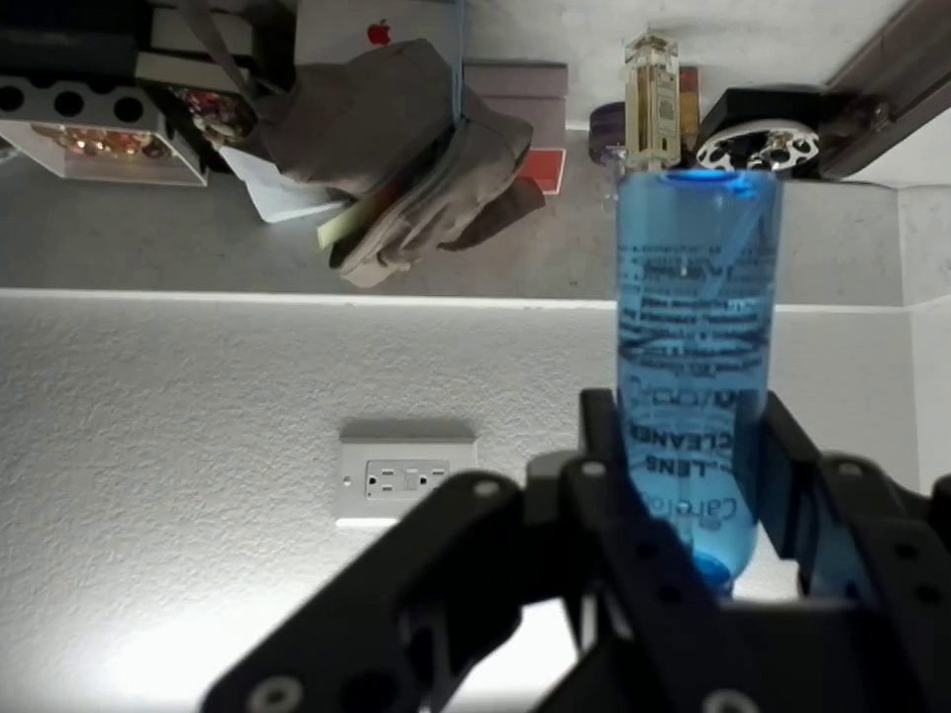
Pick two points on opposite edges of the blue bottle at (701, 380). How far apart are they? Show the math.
Real size: about 3.0 cm
Endpoints: (618, 377), (767, 383)
Apparent size = sqrt((767 - 618)^2 + (383 - 377)^2) = 149 px
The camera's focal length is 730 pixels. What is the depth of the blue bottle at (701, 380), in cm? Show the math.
Depth = focal length * real size / apparent size = 730 * 3.0 / 149 = 14.7 cm
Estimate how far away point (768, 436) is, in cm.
14.6
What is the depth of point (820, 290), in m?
0.645
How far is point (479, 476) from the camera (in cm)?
12.1
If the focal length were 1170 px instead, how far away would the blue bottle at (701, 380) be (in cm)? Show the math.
Depth = focal length * real size / apparent size = 1170 * 3.0 / 149 = 23.6 cm
